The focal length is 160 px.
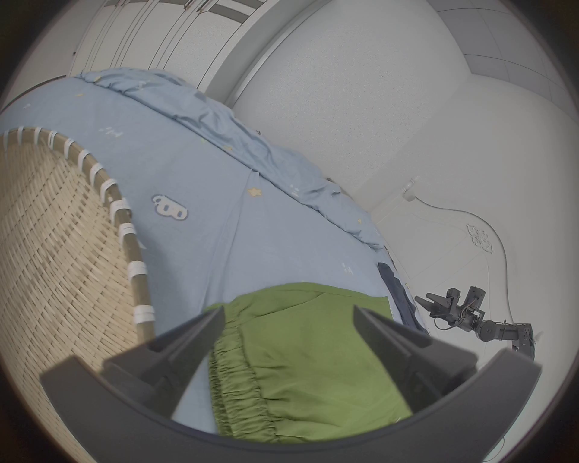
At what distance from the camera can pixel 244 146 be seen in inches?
16.19

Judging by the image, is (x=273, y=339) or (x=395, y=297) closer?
(x=273, y=339)

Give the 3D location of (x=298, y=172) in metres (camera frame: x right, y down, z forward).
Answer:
(0.029, -0.198, 0.503)

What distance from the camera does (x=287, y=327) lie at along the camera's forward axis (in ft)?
0.540

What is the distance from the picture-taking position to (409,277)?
83.8cm

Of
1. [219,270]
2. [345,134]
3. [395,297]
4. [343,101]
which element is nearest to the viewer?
[219,270]

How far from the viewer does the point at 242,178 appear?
0.344m

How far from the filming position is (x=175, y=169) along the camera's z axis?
0.700ft

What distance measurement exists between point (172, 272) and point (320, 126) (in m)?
1.536

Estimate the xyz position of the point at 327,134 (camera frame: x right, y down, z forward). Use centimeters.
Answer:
(35.3, -89.9, 128.4)

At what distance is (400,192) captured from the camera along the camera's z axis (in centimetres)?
113.3

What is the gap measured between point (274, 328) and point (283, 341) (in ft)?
0.060

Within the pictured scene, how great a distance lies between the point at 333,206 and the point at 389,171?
4.235 feet

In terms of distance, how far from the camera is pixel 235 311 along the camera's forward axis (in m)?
0.141

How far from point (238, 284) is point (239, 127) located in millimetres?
475

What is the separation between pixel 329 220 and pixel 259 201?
327mm

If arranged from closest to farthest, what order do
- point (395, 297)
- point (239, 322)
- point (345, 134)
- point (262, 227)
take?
point (239, 322), point (262, 227), point (395, 297), point (345, 134)

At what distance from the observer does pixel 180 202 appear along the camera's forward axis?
0.183 meters

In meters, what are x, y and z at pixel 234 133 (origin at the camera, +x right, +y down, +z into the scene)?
(-0.163, -0.290, 0.398)

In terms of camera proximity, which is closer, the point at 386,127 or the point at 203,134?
the point at 203,134

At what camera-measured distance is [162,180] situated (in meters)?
0.183

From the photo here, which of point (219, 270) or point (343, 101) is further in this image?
point (343, 101)

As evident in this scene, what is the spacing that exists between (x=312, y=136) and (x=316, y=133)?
1.58 inches
